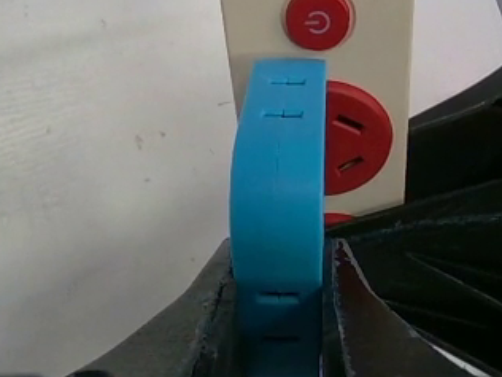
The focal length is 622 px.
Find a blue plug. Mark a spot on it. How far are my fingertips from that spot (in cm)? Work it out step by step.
Where the fingertips would meet: at (289, 247), depth ≈ 14.8 cm
Blue plug: at (283, 190), depth ≈ 10.8 cm
Ahead = object depth - fingertip depth = 10.8 - 14.8 = -4.0 cm
Right of the fingertips ≈ 0.1 cm
Down from the fingertips ≈ -1.7 cm
Straight-line distance = sqrt(ahead^2 + right^2 + down^2) = sqrt((-4.0)^2 + 0.1^2 + (-1.7)^2) = 4.3 cm
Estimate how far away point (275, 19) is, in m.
0.144
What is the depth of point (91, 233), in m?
0.293
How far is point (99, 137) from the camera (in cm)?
30.7
